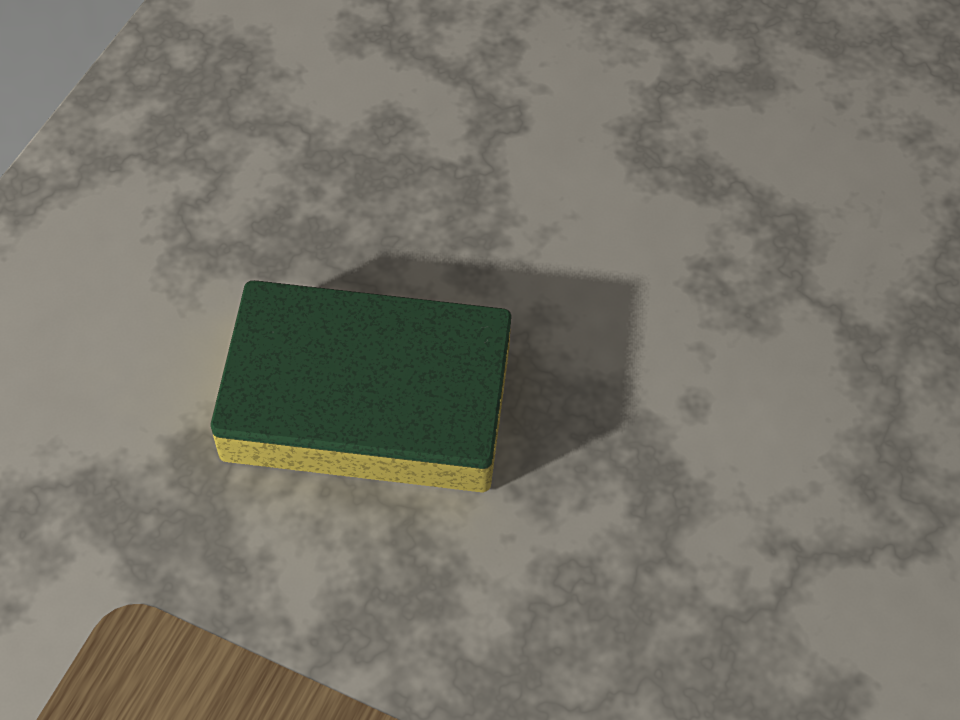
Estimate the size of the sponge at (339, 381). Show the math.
Actual size ~ 9.9 cm
Edges: (224, 368), (501, 401)
Size in the image = sqrt((501 - 224)**2 + (401 - 368)**2) = 279 px
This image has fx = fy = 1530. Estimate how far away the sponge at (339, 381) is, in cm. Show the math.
Distance = focal length * actual size / size in the image = 1530 * 9.9 / 279 = 54.3 cm
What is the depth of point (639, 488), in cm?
54.9
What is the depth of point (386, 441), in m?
0.528
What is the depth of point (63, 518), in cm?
53.9
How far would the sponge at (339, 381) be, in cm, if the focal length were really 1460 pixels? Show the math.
Distance = focal length * actual size / size in the image = 1460 * 9.9 / 279 = 51.8 cm
